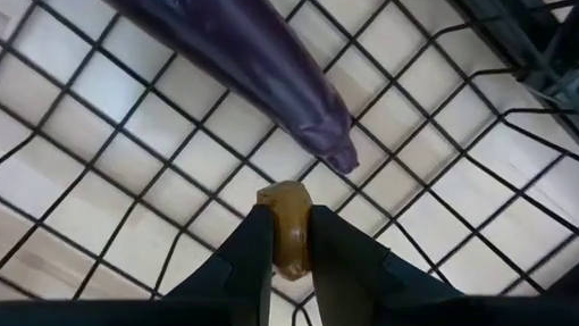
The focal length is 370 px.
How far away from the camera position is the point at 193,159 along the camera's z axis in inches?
7.14

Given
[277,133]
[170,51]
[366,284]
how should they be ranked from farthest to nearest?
[277,133]
[170,51]
[366,284]

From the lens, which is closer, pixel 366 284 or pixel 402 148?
pixel 366 284

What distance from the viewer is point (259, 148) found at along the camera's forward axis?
18.4 cm

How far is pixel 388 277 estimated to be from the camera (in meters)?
0.066

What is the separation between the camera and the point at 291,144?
186mm

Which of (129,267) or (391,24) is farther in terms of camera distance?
(129,267)

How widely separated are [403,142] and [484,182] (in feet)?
0.180

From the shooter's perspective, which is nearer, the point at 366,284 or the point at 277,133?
the point at 366,284

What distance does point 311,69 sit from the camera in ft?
0.482

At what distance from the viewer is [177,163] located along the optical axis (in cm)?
18.1

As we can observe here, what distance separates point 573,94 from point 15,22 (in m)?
0.249

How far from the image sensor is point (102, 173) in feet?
0.581

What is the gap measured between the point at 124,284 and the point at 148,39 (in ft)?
0.441

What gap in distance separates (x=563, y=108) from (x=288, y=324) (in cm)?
18.5

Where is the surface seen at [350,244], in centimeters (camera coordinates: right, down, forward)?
(1.3, 1.7, 7.9)

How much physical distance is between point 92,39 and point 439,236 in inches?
8.18

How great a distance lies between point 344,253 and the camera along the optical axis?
2.97 inches

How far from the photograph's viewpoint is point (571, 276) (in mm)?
238

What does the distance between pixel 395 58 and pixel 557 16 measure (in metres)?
0.068

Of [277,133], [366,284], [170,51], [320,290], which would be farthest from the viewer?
[277,133]

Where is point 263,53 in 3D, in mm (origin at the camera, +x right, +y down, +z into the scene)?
(-10, -40, 136)

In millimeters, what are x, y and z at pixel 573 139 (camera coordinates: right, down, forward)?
(153, -13, 208)
